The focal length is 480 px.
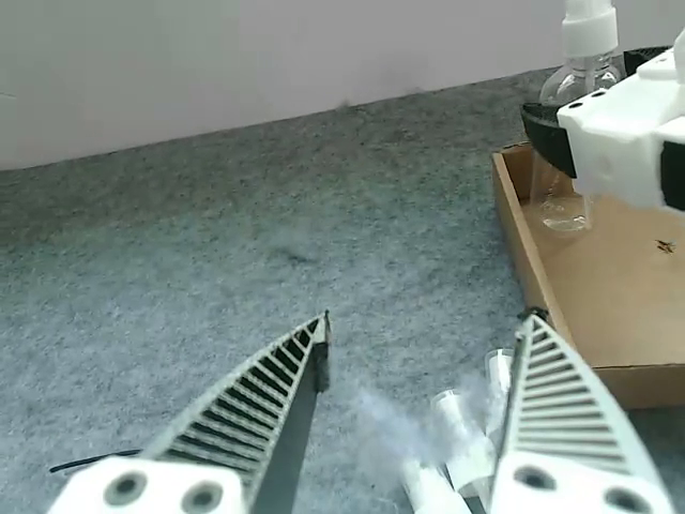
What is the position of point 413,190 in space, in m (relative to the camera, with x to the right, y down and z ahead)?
(0.052, -0.049, 0.351)

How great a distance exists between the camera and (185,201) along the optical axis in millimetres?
400

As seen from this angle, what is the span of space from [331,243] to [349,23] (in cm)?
19.7

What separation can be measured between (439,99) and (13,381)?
38.5cm

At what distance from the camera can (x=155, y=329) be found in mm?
310

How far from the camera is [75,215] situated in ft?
1.375

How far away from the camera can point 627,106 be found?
0.168 m

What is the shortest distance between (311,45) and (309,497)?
1.141 ft

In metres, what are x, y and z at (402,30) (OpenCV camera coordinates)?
(0.051, -0.188, 0.403)

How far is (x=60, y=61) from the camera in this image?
16.56 inches

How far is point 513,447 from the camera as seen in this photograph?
83mm

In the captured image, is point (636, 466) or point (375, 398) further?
point (375, 398)

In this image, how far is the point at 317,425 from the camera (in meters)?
0.242

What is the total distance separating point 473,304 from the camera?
27.2 cm

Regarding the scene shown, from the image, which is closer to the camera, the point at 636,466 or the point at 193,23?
the point at 636,466

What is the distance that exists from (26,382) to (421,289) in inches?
9.91

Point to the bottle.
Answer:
(573,96)

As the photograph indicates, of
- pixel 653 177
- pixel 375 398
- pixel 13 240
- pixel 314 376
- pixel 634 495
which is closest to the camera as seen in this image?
pixel 634 495
